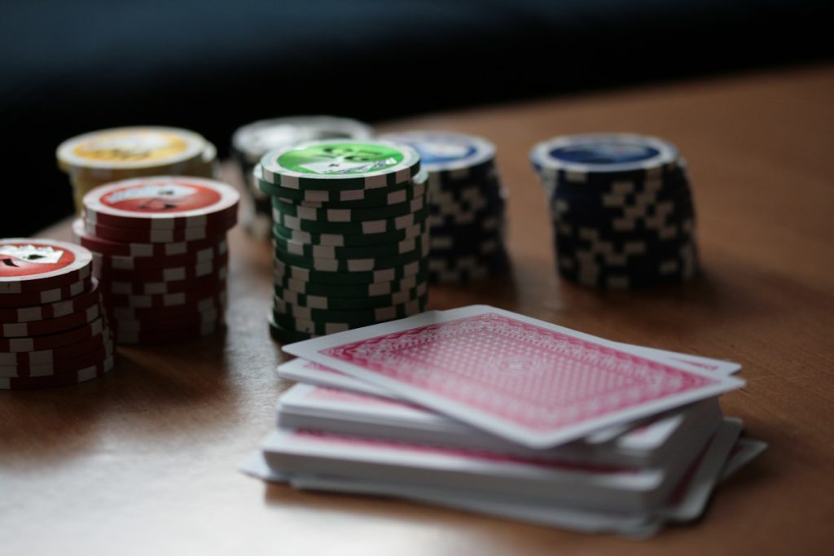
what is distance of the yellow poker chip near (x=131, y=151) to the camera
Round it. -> The depth is 48cm.
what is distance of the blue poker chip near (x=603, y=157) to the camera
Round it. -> The depth is 48cm.
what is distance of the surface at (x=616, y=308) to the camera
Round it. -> The depth is 45cm.
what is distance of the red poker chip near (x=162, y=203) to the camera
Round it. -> The depth is 43cm.
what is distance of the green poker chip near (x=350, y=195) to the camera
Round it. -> The depth is 41cm.
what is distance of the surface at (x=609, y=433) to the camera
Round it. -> The depth is 35cm.
